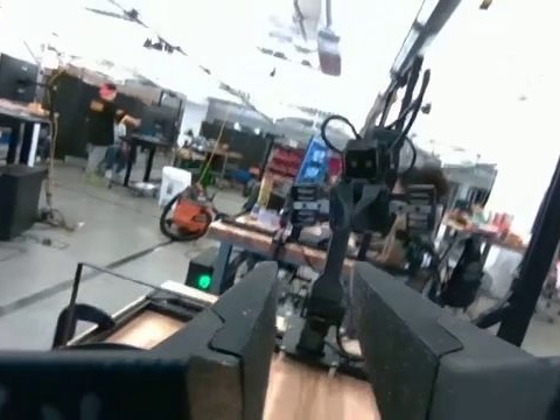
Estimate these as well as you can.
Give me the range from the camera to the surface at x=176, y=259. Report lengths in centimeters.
about 369.5 cm
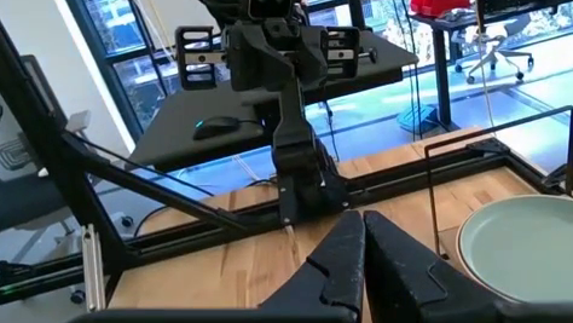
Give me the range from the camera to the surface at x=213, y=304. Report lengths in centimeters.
about 58.4 cm
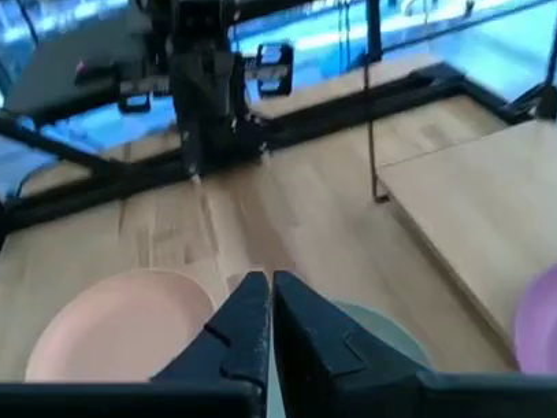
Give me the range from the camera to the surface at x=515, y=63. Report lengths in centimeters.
about 248.7 cm
